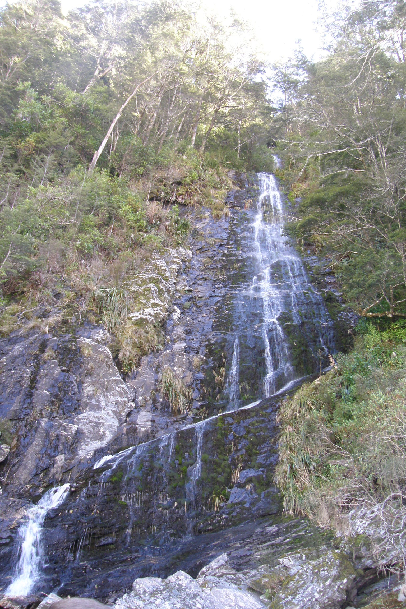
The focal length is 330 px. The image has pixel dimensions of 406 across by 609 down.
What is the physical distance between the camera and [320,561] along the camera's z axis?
3852mm

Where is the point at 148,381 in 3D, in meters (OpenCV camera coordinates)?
(-1.33, 1.91, 8.25)

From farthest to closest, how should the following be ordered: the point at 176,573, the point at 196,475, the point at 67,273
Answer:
the point at 67,273
the point at 196,475
the point at 176,573

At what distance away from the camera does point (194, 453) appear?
21.5ft

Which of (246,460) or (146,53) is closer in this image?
(246,460)

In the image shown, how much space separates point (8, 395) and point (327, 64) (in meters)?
16.2

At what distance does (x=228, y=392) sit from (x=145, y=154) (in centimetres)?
1179

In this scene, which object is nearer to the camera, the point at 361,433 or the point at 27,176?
the point at 361,433

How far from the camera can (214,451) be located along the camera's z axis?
21.6 feet

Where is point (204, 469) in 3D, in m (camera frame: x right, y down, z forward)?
(0.04, 3.12, 6.34)

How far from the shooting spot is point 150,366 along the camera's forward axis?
859 centimetres

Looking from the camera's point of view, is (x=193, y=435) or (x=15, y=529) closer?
(x=15, y=529)

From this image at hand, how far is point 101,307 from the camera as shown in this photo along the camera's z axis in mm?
9227

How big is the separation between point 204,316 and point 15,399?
19.1ft

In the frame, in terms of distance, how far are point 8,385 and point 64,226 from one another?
5.51 m

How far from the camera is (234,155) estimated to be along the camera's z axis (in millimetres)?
19828

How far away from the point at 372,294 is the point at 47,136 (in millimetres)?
12823

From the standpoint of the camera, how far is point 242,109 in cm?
1894

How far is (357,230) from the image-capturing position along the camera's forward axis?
8.77 m

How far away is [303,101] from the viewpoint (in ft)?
63.3

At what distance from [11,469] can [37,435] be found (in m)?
0.68

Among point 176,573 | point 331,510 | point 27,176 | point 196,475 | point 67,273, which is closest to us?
point 176,573

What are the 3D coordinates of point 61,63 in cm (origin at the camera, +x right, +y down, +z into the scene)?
(-721, -1234, 1708)
